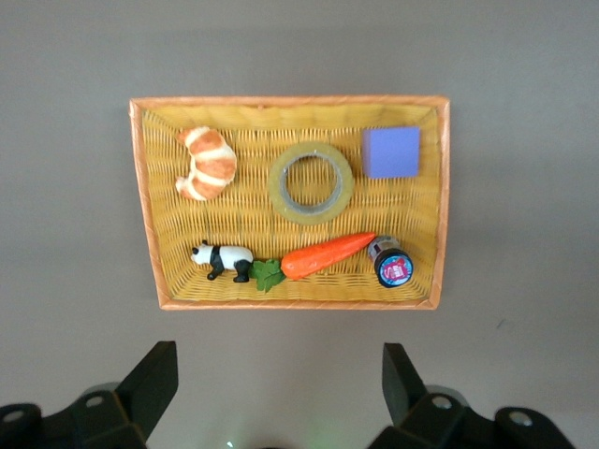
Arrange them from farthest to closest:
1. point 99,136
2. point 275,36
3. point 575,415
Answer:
point 575,415 → point 99,136 → point 275,36

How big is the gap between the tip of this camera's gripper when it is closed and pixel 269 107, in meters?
0.359

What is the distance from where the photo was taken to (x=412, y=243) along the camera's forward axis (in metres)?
0.531

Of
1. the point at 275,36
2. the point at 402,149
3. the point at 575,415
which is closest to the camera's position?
the point at 402,149

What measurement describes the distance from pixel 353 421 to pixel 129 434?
0.632 metres

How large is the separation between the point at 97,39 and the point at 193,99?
176 millimetres

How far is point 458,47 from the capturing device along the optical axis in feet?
1.580

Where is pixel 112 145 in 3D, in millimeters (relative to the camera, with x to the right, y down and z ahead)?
(-272, -119, 516)

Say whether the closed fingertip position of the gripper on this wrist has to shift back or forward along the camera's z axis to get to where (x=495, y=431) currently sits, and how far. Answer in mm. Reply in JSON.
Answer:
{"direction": "back", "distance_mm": 66}

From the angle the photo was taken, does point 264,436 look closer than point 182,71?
No

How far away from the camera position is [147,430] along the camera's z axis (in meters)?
0.122

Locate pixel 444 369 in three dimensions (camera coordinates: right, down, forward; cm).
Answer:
(23.8, 23.8, 60.5)

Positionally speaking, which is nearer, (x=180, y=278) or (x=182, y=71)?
(x=182, y=71)

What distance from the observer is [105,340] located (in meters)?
0.594

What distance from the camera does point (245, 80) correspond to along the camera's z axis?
49.4 centimetres

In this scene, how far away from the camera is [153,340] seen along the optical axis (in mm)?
594

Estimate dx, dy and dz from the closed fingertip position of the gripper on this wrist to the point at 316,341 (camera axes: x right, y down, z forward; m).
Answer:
(0.034, 0.123, 0.429)

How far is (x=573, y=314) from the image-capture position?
22.80 inches

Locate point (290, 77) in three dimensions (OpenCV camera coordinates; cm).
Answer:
(-1.6, -20.7, 49.3)

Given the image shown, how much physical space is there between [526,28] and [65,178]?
674 mm

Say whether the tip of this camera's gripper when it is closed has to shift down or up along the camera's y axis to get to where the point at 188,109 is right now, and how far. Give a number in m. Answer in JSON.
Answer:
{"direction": "up", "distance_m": 0.212}

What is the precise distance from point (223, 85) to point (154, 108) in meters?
0.099

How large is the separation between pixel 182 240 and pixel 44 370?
0.349 meters

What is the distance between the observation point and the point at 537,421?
0.311 feet

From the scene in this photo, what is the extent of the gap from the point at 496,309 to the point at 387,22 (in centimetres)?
45.9

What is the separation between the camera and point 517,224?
1.778ft
